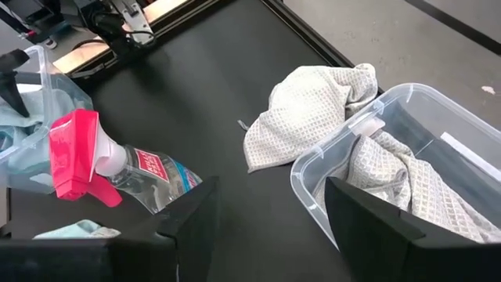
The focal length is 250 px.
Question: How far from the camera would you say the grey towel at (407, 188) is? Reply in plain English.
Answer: Close to 27.1 cm.

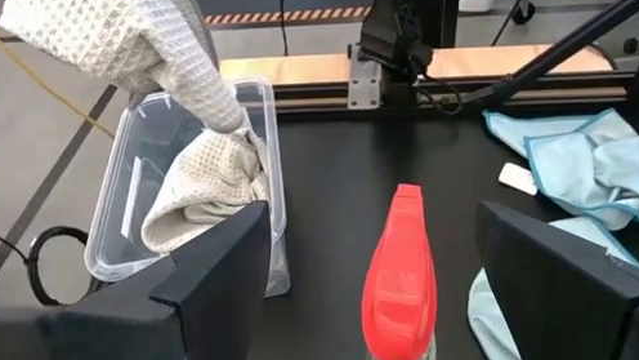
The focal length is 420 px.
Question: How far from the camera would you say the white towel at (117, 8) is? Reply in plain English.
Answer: Close to 25.6 cm.

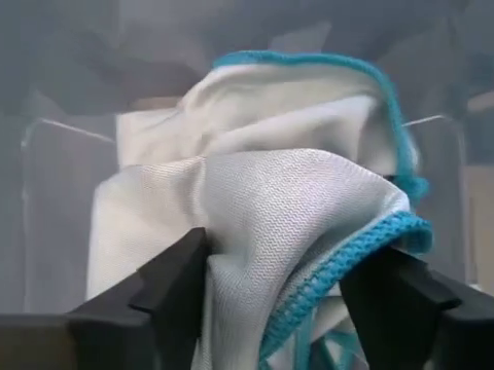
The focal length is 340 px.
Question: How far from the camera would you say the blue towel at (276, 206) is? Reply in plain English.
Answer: Close to 7.9 cm.

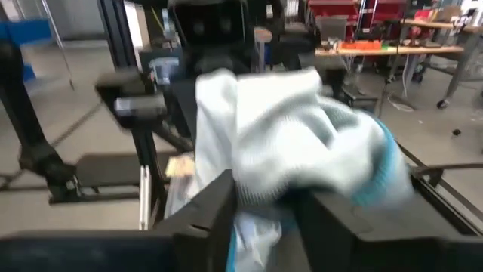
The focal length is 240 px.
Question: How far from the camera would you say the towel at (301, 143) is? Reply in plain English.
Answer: Close to 9.1 cm.

